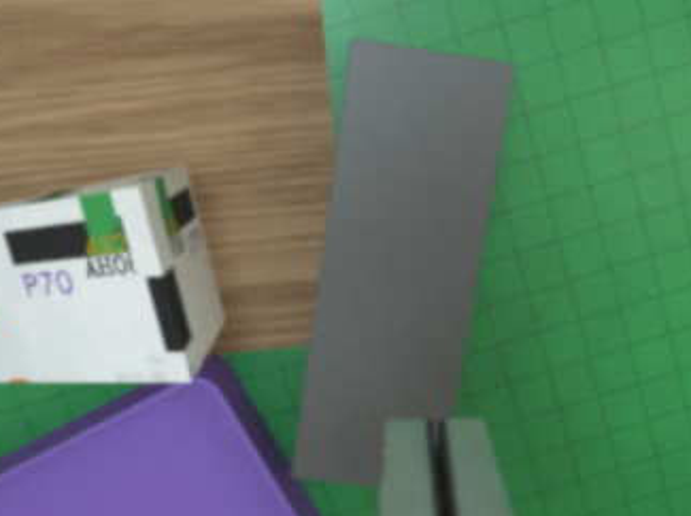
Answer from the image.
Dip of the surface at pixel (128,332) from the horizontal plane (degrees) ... 30
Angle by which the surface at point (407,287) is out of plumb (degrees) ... 90
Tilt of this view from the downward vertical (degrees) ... 12
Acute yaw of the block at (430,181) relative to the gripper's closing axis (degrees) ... 81
